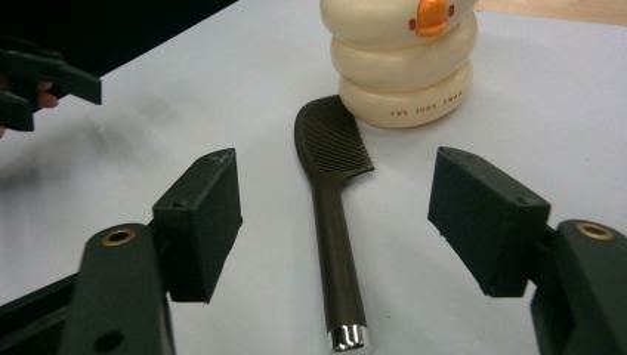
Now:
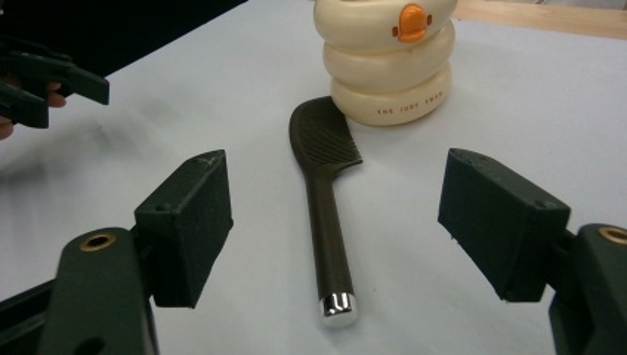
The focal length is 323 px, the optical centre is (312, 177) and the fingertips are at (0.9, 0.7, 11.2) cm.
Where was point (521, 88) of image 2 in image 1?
[548, 85]
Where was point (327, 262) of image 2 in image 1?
[336, 286]
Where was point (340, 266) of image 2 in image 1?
[351, 293]
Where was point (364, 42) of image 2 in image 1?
[377, 36]
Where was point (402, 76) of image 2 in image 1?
[419, 74]
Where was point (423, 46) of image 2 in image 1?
[443, 41]
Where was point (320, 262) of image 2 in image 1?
[328, 286]
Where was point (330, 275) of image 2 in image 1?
[339, 303]
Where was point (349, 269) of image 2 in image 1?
[361, 295]
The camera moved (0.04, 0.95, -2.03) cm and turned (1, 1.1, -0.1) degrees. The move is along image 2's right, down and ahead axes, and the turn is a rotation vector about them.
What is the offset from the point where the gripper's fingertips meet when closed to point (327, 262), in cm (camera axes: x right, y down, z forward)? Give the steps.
Match in image 1: (336, 286)
Lens distortion: small
With the camera's turn undone = (336, 286) rotated by (-1, -1.1, 0.1) degrees = (330, 292)
Shift in y = 292 - 262 = 30 px
Pixels from centre = 292 - 177 = 115 px
Depth = (focal length * move down - pixels from centre * move ahead) / shift = (323 * 0.95 - 115 * (-2.03)) / 30 = (306.85 - (-233.45)) / 30 = 540.3 / 30 = 18.0 cm
Right of the camera = (x - centre x) * depth / focal length = (327 - 312) * 18.0 / 323 = 0.8 cm
Down from the camera = (y - centre y) * depth / focal length = (262 - 177) * 18.0 / 323 = 4.7 cm
From the fingertips = (right, down, depth) - fingertips = (0.8, 4.7, 18.0) - (0.9, 0.7, 11.2) = (-0.1, 4.0, 6.8) cm
If I closed now, would that point be between the fingertips? no
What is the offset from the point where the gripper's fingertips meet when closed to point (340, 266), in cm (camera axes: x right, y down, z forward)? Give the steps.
Match in image 1: (351, 293)
Lens distortion: small
With the camera's turn undone = (351, 293) rotated by (-1, -1.1, 0.1) degrees = (345, 299)
Shift in y = 299 - 266 = 33 px
Pixels from centre = 299 - 177 = 122 px
Depth = (focal length * move down - pixels from centre * move ahead) / shift = (323 * 0.95 - 122 * (-2.03)) / 33 = (306.85 - (-247.66)) / 33 = 554.51 / 33 = 16.8 cm
Right of the camera = (x - centre x) * depth / focal length = (340 - 312) * 16.8 / 323 = 1.5 cm
Down from the camera = (y - centre y) * depth / focal length = (266 - 177) * 16.8 / 323 = 4.6 cm
From the fingertips = (right, down, depth) - fingertips = (1.5, 4.6, 16.8) - (0.9, 0.7, 11.2) = (0.6, 3.9, 5.6) cm
If I closed now, would that point be between the fingertips? no
